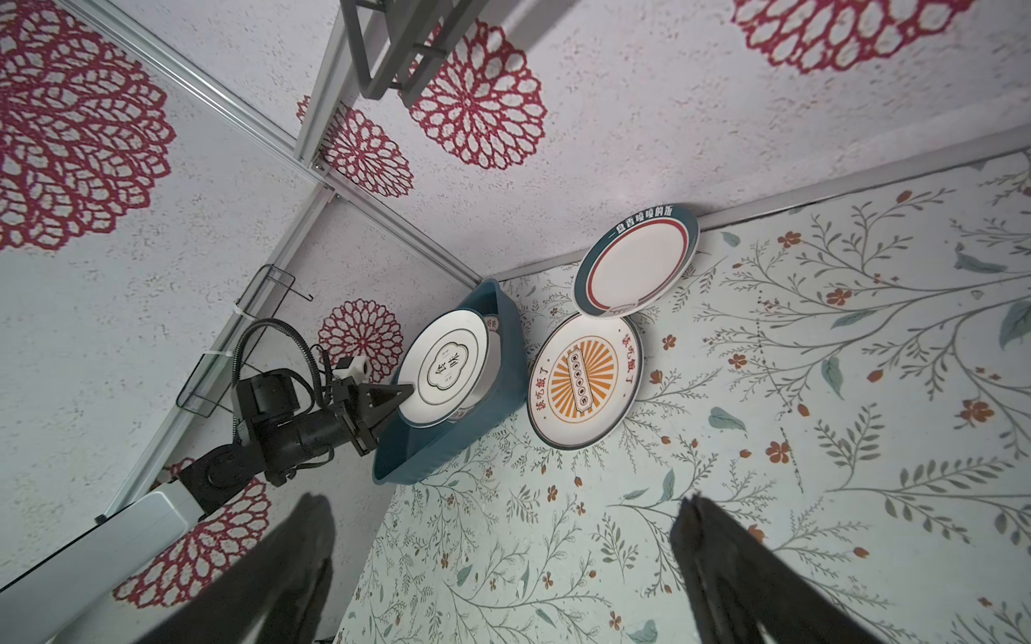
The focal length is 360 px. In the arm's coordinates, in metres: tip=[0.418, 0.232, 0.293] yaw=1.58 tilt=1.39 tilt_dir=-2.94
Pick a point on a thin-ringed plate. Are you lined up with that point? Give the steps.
Thin-ringed plate: pixel (585, 377)
Going straight down, the gripper lands at: (830, 638)
Error right in the image ≈ -0.126 m
Error up in the image ≈ 0.254 m
Image right, in the arm's axes = (cos(yaw), sin(yaw)) = (cos(1.58), sin(1.58)) = (-0.009, 1.000)
Image up, in the arm's axes = (-sin(yaw), cos(yaw)) = (-1.000, -0.009)
Move = error right × image right + error up × image up = -0.126 × (-0.009, 1.000) + 0.254 × (-1.000, -0.009) = (-0.253, -0.128) m
Goal = tip + move = (0.418, 0.232) + (-0.253, -0.128) = (0.165, 0.104) m
Distance to move = √((-0.253)² + (-0.128)²) = 0.284 m
Lined up (within 0.02 m)? 0.284 ≥ 0.02, so no
